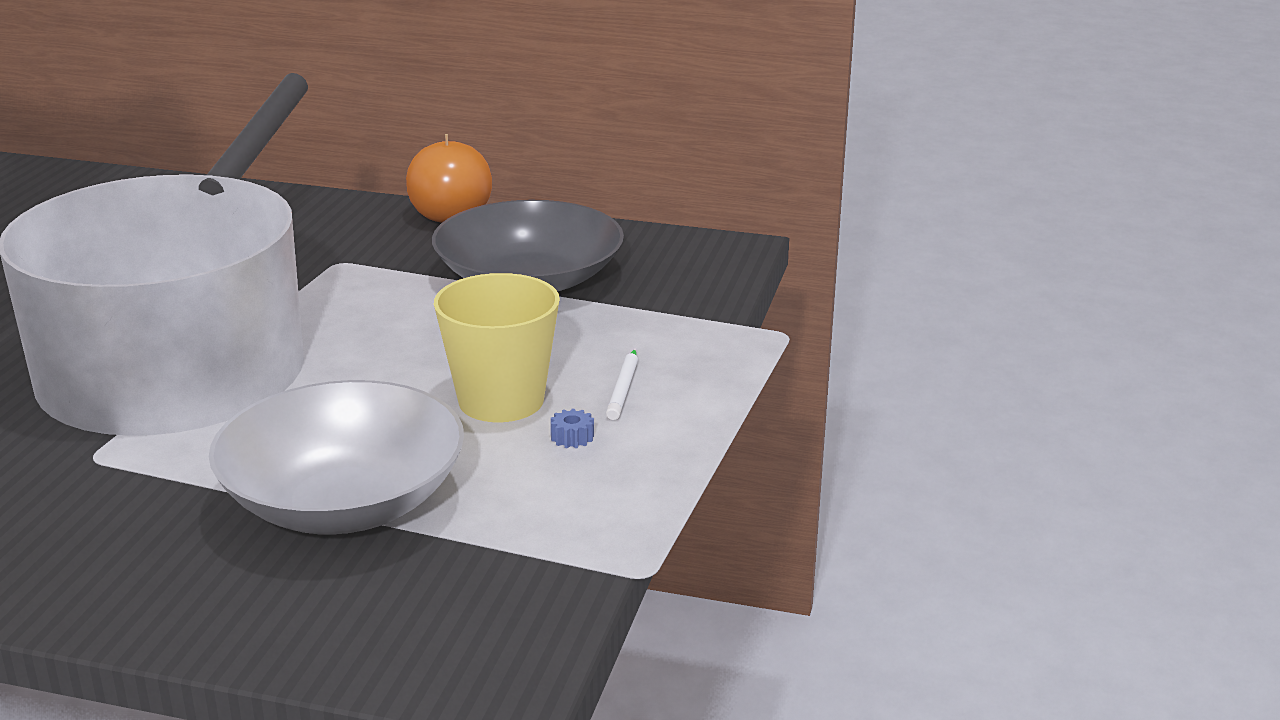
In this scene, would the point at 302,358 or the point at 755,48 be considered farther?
the point at 755,48

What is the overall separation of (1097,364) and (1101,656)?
0.756 m

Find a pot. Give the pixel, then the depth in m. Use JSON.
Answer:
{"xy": [165, 327], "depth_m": 1.015}

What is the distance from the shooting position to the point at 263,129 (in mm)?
1229

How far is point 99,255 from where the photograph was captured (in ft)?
3.834

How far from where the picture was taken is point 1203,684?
5.808 feet

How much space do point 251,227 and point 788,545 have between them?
0.884m

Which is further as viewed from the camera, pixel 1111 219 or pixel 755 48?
pixel 1111 219

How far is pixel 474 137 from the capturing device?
1697 millimetres

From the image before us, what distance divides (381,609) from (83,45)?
1.141 meters

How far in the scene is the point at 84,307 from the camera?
1.003 m

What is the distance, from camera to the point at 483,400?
3.473 feet

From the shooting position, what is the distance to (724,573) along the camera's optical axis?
1884 mm

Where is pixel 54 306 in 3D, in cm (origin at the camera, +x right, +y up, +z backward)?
(-38.8, 3.5, -101.0)

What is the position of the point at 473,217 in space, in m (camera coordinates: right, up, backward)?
(-0.143, 0.123, -1.313)

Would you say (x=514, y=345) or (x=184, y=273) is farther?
(x=184, y=273)

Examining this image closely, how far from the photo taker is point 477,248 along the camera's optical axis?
4.273 feet

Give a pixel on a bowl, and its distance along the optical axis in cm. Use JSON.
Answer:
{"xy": [529, 241], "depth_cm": 132.3}

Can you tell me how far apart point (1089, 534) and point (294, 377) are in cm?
127.3
